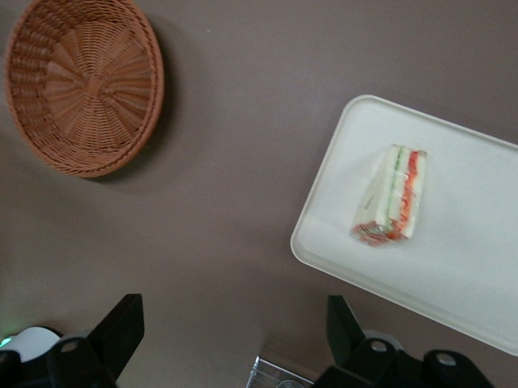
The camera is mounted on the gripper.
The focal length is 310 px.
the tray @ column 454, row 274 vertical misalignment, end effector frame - 10.3 cm down
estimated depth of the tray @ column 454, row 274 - 44.8 cm
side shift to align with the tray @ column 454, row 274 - 29.1 cm right
